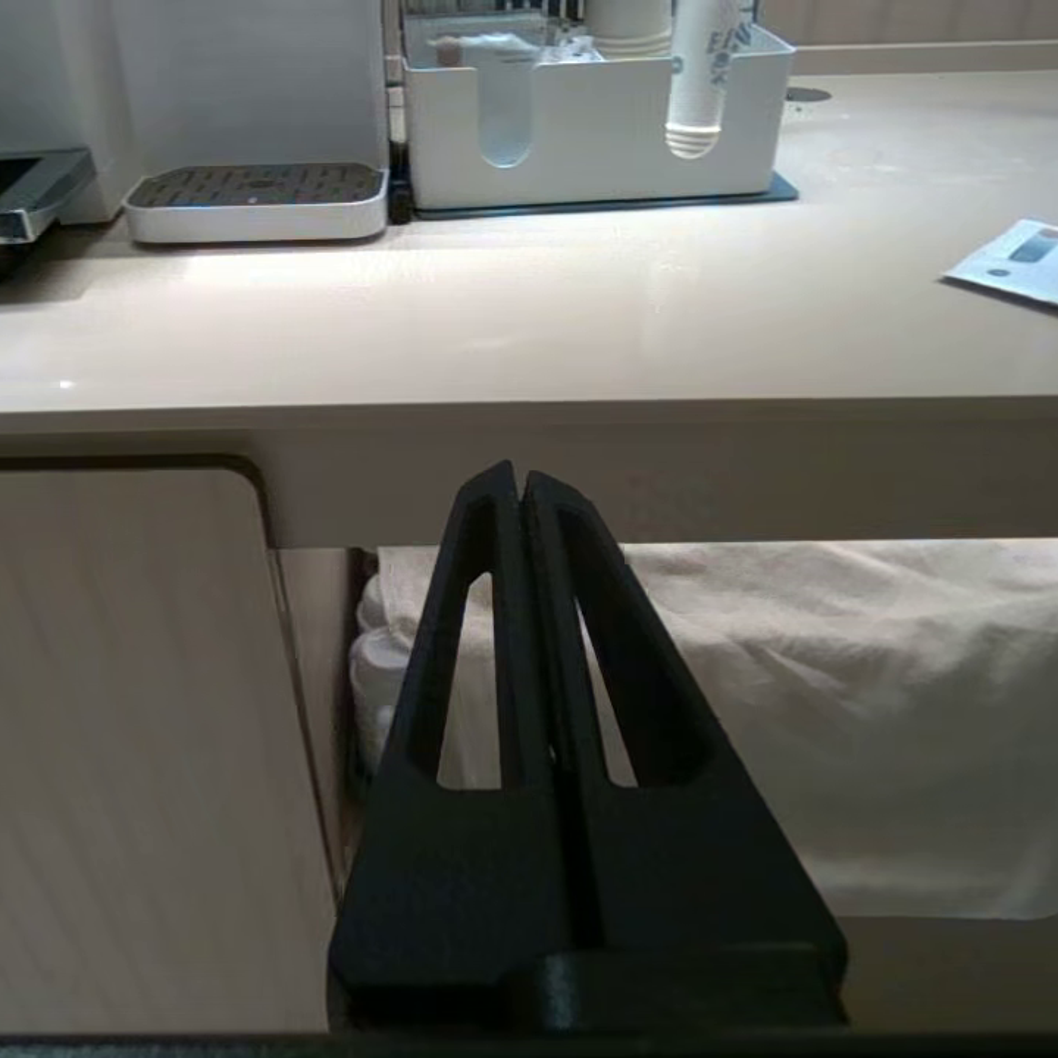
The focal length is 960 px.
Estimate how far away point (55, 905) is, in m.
0.828
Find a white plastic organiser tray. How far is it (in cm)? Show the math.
Position in the image: (595, 159)
Edge pixels: (599, 63), (607, 200)
Span in the image = √((607 − 599)² + (200 − 63)²) = 137 px
Real span ≈ 9.5 cm
Distance from the camera = focal length × real span / span in the image = 960 × 9.5 / 137 = 66.6 cm
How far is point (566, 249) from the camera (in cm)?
66.7
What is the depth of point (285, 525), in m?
0.569
